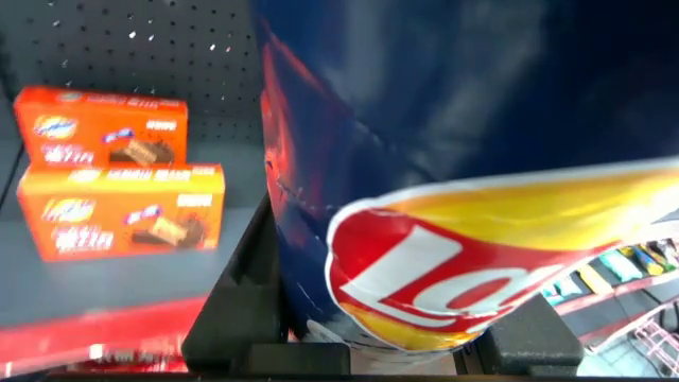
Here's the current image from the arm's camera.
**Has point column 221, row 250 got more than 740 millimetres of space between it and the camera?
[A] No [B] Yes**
[A]

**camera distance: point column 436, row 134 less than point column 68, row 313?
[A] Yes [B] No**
[A]

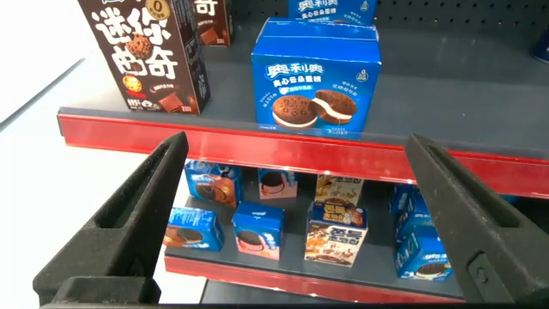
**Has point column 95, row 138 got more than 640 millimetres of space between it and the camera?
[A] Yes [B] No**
[B]

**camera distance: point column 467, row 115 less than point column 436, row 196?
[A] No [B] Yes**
[A]

